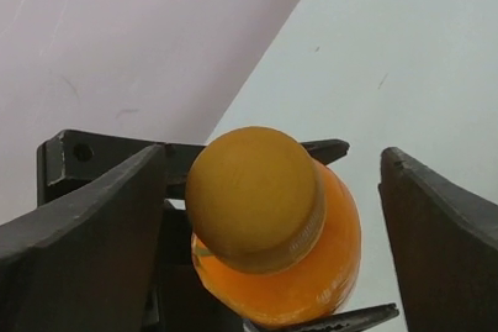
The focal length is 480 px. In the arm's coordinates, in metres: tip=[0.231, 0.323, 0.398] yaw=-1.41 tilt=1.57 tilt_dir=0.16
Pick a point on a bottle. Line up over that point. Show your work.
Bottle: at (274, 215)
Where the gripper would land: (325, 196)
Gap right in the picture ≈ 0.004 m
Gap up in the picture ≈ -0.021 m
Picture right, in the arm's axes = (cos(yaw), sin(yaw)) = (cos(-1.41), sin(-1.41)) = (0.160, -0.987)
Picture up, in the arm's axes = (-sin(yaw), cos(yaw)) = (0.987, 0.160)
Move = gap right × picture right + gap up × picture up = 0.004 × (0.160, -0.987) + (-0.021) × (0.987, 0.160) = (-0.020, -0.007) m
Target = tip + move = (0.231, 0.323) + (-0.020, -0.007) = (0.211, 0.316) m
Length of the move = √((-0.020)² + (-0.007)²) = 0.021 m
Lined up to begin with (within 0.02 m)? 0.021 ≥ 0.02, so no
